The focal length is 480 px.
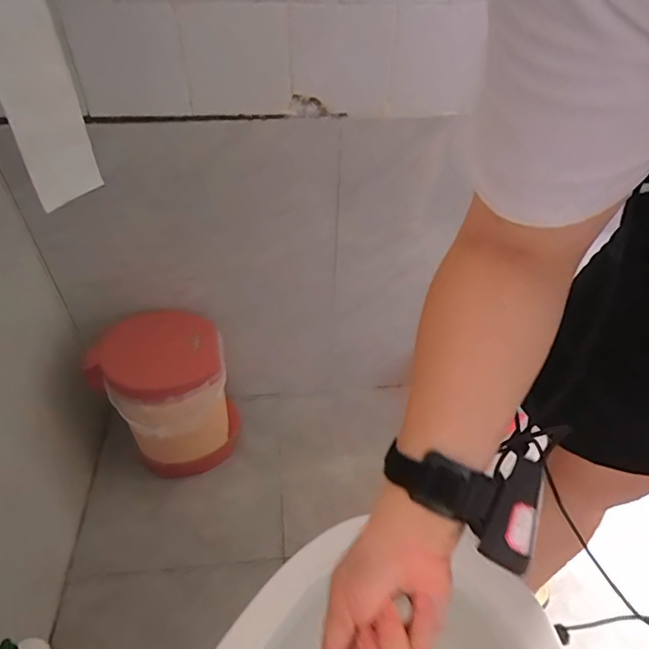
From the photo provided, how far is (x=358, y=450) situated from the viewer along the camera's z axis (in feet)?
3.272

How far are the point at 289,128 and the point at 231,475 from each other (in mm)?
680

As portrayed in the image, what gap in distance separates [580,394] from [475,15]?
0.584 metres

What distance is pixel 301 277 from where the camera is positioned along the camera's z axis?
37.34 inches

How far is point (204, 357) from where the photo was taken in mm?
872

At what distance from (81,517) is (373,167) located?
83.7 cm

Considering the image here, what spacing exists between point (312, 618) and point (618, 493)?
398mm

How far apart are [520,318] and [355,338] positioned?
75.6cm

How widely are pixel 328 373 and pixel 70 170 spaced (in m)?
0.690

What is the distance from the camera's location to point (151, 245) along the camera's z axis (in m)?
0.894

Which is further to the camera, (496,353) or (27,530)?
(27,530)

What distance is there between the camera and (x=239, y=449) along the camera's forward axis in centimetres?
102.1

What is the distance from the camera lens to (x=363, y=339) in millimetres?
1099

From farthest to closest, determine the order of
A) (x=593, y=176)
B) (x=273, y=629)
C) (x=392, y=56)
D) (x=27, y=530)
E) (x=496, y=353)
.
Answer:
(x=27, y=530), (x=392, y=56), (x=273, y=629), (x=496, y=353), (x=593, y=176)

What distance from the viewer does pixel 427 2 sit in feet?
2.271

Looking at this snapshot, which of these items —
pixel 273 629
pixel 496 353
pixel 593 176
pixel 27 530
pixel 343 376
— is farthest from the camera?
pixel 343 376

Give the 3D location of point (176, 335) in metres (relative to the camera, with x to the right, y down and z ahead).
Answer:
(-0.266, 0.021, 0.861)

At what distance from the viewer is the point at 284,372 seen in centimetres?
109.1

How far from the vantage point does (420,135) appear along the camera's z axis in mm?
809

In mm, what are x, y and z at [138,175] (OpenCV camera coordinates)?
(-302, -242, 775)

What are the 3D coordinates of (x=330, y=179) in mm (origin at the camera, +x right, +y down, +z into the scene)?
(11, -251, 830)

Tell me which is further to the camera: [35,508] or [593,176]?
[35,508]

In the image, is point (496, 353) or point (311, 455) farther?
point (311, 455)
